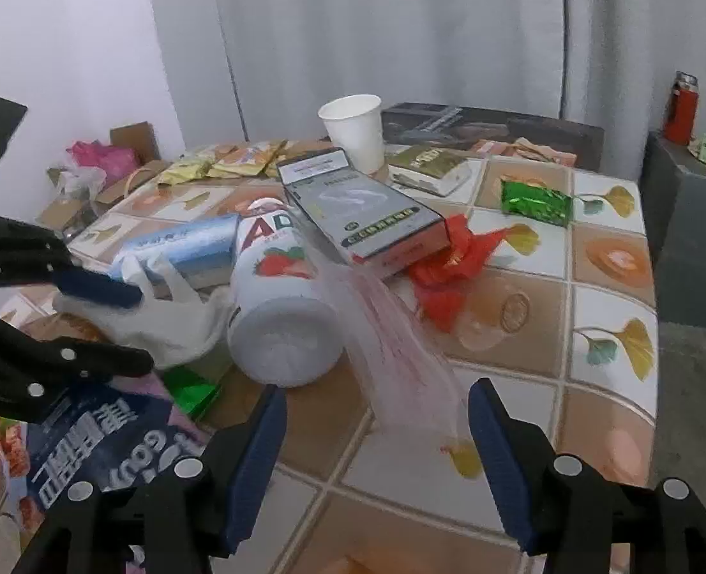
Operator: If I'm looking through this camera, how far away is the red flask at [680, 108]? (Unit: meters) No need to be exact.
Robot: Close to 0.65 m.
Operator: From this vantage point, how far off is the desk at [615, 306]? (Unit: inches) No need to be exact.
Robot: Roughly 9 in.
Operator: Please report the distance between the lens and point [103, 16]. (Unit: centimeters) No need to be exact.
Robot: About 96 cm from the camera.
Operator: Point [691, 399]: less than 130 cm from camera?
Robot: Yes.
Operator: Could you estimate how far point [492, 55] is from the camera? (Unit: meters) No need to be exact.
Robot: Its depth is about 0.88 m.
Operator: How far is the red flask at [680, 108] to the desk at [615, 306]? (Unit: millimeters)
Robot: The distance is about 876 mm.
